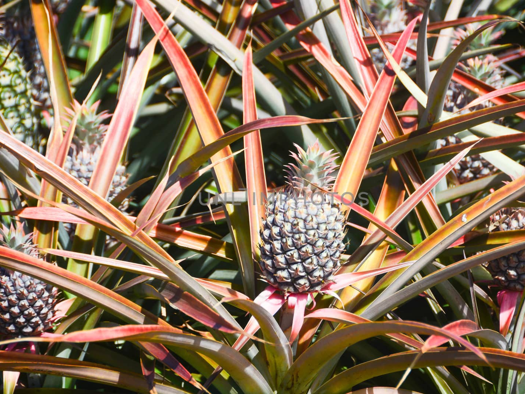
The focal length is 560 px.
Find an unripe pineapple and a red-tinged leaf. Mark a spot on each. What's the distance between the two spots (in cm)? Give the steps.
Unripe pineapple: at (467, 96), depth: about 78.8 cm
Red-tinged leaf: at (155, 231), depth: about 58.8 cm
Difference in the image plane: about 43.5 cm
Depth difference = 78.8 - 58.8 = 20.0 cm
Straight-line distance = sqrt(difference in the image plane^2 + depth difference^2) = sqrt(43.5^2 + 20.0^2) = 47.9 cm
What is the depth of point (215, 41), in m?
0.67
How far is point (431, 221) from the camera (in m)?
0.63
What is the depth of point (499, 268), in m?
0.60
